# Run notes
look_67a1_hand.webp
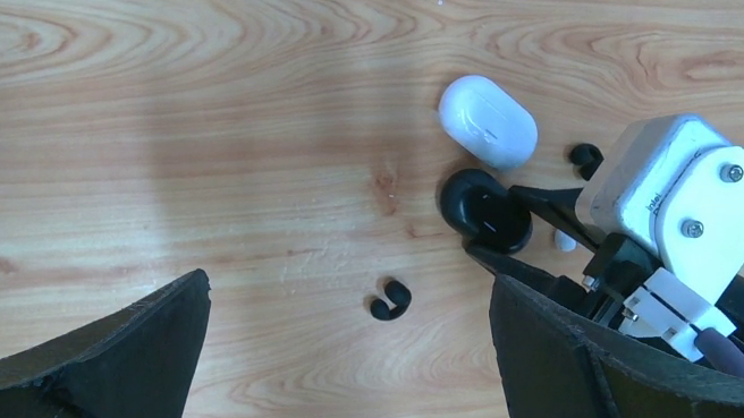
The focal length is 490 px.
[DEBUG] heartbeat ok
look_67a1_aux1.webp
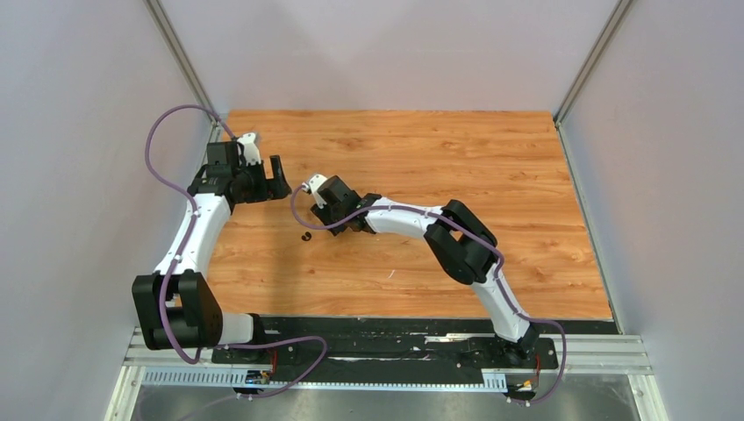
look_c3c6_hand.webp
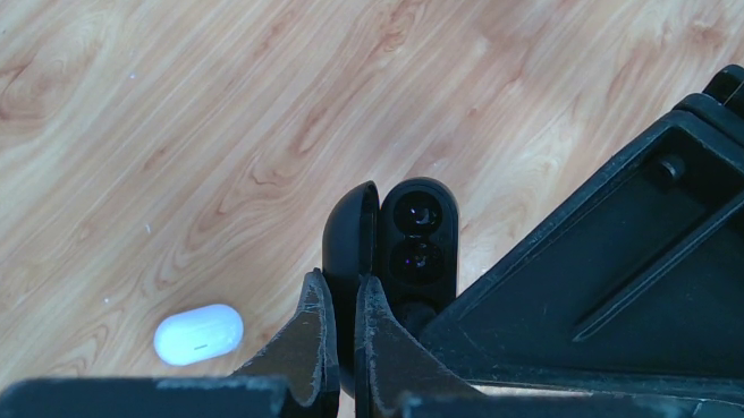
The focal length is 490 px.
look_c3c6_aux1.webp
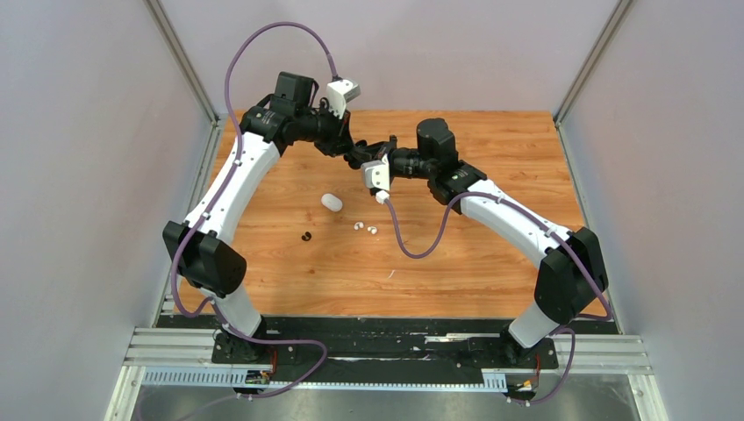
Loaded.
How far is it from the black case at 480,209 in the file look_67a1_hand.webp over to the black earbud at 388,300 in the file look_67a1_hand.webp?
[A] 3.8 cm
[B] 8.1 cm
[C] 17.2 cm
B
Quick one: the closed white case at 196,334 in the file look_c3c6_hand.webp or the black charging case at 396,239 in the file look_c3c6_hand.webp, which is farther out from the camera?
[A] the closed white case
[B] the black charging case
A
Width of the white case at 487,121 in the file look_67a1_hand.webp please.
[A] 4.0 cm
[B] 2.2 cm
A
